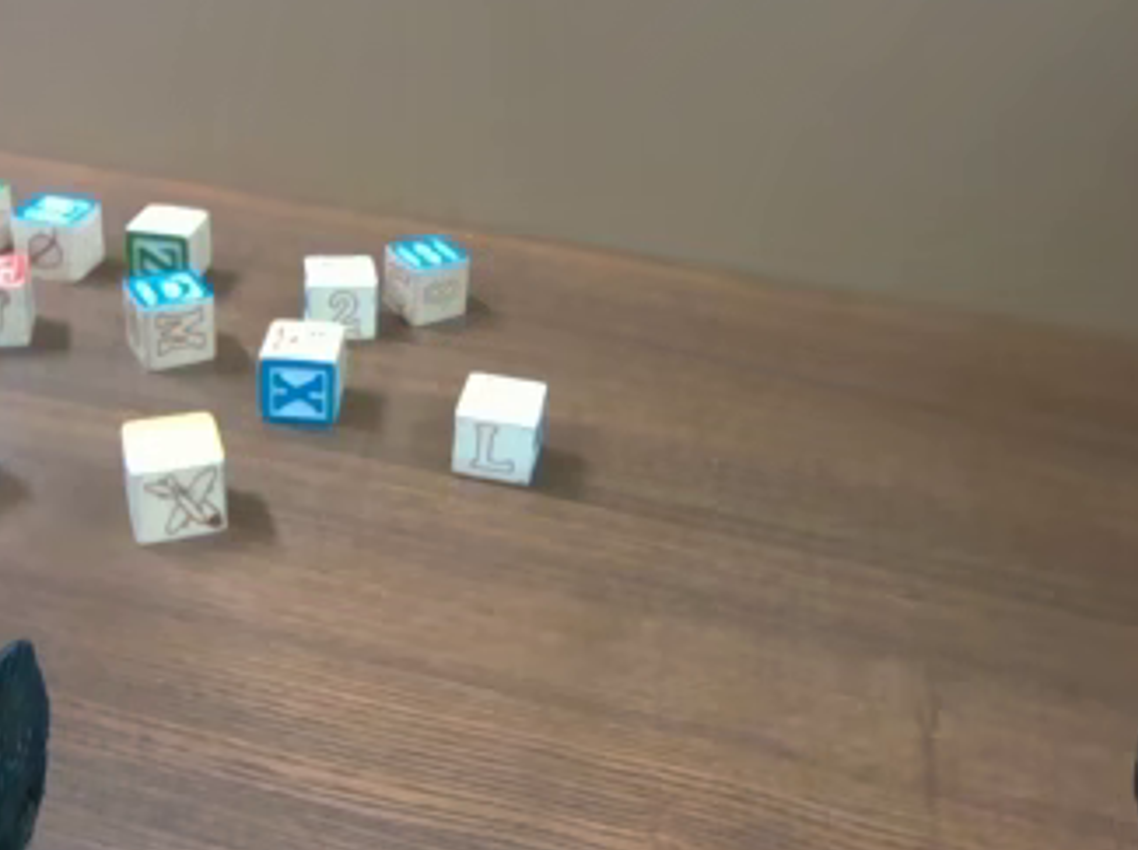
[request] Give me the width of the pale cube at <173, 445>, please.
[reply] 3.0 centimeters
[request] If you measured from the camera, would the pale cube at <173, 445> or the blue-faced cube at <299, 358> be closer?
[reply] the pale cube
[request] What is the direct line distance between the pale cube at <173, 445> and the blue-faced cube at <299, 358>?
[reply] 7.4 centimeters
